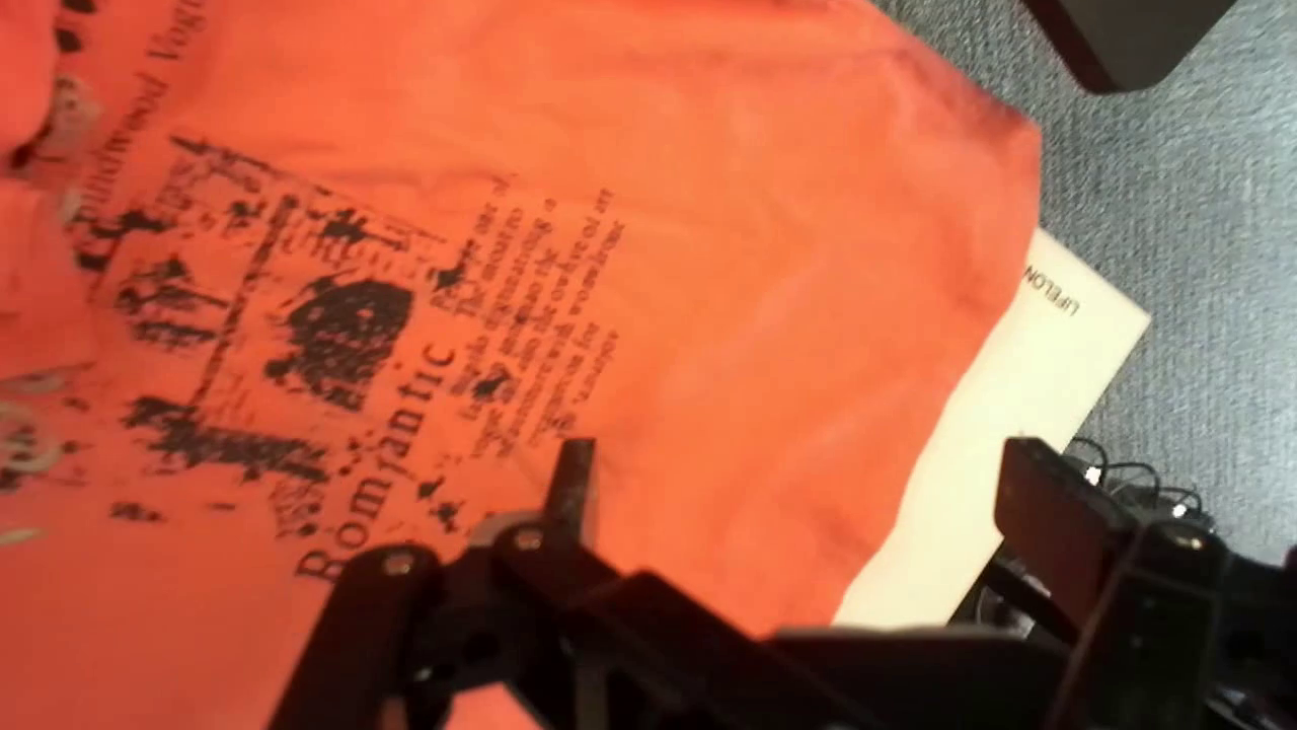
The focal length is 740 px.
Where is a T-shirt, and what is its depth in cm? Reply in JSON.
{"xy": [479, 229], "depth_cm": 26.2}
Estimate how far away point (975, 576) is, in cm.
35.2
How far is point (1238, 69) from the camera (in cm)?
111.6
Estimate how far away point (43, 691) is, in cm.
26.2
